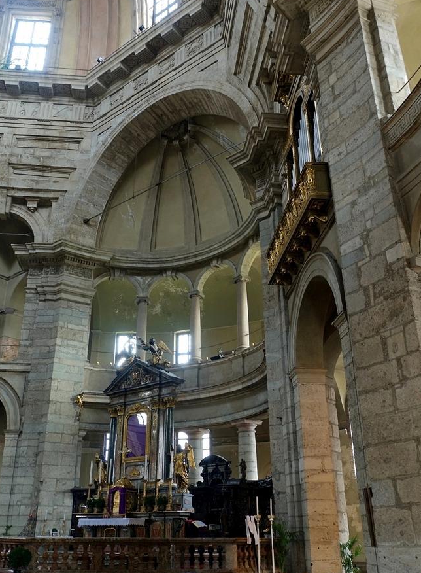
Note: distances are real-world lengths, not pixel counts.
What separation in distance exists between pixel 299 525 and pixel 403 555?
4.46 m

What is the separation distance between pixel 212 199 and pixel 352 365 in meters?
14.0

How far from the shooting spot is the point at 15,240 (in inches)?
803

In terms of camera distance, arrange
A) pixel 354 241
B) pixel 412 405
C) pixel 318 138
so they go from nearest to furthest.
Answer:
pixel 412 405, pixel 354 241, pixel 318 138

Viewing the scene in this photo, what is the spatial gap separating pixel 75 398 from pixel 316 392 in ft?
29.4

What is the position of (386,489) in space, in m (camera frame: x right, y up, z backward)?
(1.87, -2.16, -5.85)

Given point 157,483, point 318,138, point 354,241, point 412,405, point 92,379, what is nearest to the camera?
point 412,405

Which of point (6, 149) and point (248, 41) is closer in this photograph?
point (248, 41)

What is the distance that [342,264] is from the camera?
23.4 ft

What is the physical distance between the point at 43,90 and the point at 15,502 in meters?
14.0

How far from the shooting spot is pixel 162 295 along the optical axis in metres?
22.2

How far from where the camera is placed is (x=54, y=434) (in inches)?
628

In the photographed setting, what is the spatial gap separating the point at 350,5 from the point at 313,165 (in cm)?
234

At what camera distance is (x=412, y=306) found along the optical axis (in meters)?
5.95

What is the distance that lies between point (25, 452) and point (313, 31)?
13.5m

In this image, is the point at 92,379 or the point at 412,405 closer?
the point at 412,405

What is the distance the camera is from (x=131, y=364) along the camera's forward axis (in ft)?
53.1

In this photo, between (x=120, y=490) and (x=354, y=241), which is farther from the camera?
(x=120, y=490)

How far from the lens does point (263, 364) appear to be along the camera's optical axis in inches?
564

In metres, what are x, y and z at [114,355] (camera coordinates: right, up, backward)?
(-3.90, -2.80, -22.15)

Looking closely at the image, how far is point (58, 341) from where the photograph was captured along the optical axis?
17.1 meters

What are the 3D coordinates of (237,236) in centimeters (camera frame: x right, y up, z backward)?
(92, 171, -1853)

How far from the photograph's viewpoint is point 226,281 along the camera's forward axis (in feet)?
71.4
